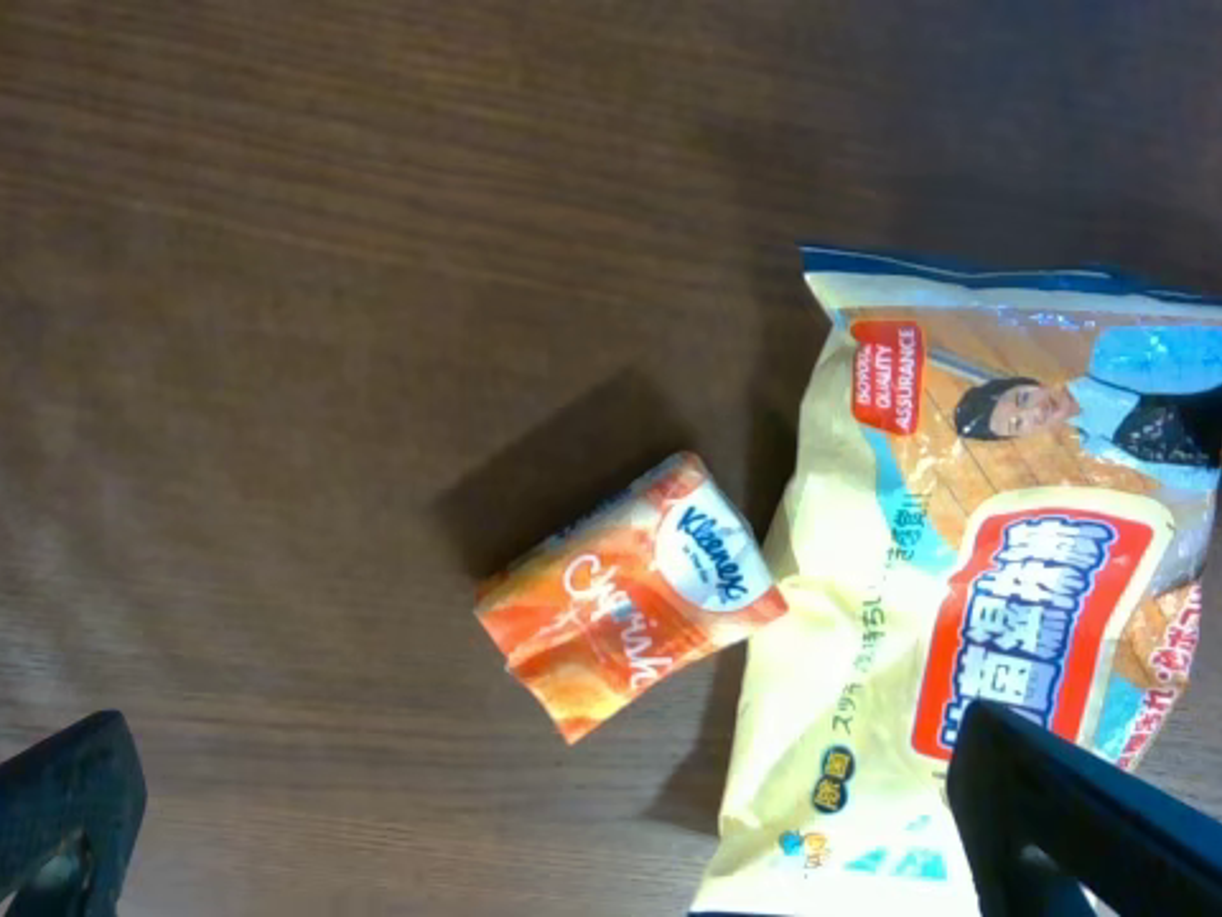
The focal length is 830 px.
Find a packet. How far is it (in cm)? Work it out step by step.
Location: (994, 526)
Endpoints: (771, 570), (1195, 643)
Size in pixels = √((1195 − 771)² + (643 − 570)²) = 430 px
Actual size ≈ 11.6 cm
Depth = focal length × actual size / size in pixels = 830 × 11.6 / 430 = 22.4 cm
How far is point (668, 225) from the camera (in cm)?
23.6
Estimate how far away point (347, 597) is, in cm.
25.4
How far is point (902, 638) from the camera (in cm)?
24.3
